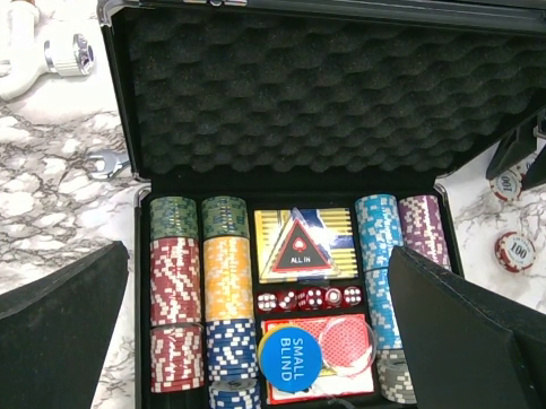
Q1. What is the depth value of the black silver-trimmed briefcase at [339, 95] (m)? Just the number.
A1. 0.296

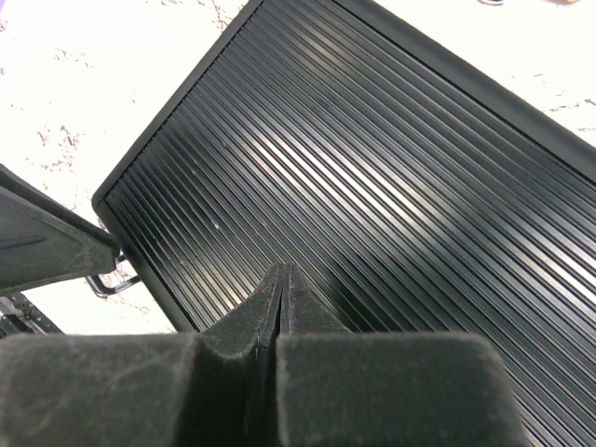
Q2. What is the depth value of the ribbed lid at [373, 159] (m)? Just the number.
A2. 0.224

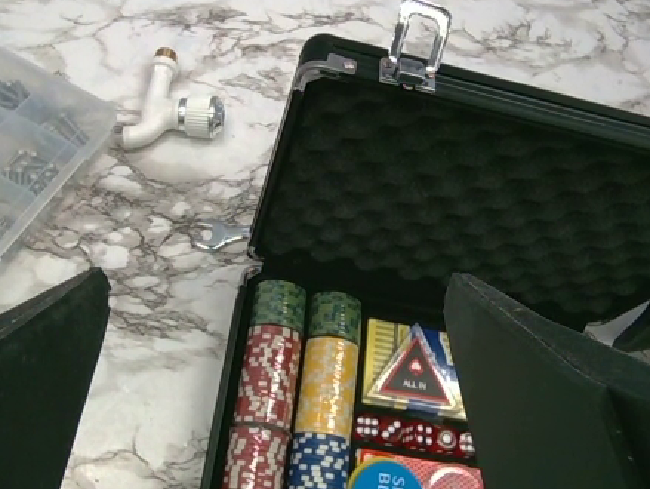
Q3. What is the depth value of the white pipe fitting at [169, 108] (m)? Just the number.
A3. 0.506

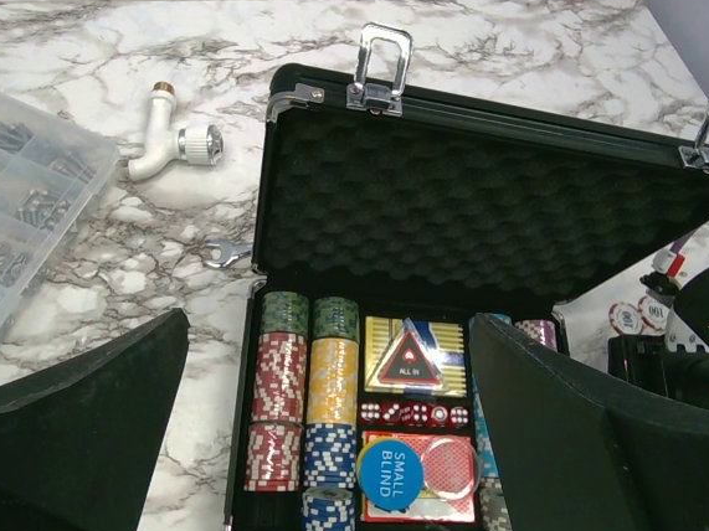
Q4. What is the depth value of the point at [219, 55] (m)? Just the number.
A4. 0.544

